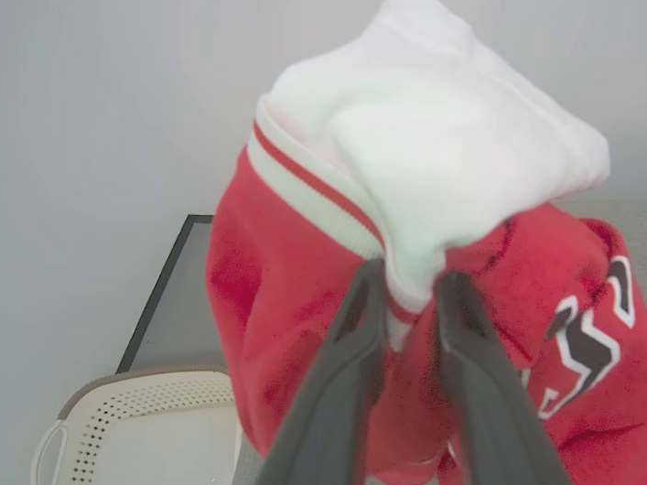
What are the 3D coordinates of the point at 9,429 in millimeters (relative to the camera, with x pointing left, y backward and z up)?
(473, -794, -283)

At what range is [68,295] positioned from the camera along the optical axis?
0.790 meters

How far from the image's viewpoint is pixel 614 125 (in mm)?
533

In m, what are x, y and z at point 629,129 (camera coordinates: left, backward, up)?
(-0.413, -0.532, 0.152)

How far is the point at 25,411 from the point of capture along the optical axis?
0.813 m

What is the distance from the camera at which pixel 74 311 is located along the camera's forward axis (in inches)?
31.24

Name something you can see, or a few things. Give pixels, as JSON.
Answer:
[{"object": "garment", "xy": [290, 302]}, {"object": "cream perforated laundry basket", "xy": [134, 449]}]

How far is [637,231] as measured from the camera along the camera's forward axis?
441 millimetres

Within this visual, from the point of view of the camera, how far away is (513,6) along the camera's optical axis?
0.443m

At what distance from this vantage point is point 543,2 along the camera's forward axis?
43.0 cm

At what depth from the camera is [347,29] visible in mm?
517
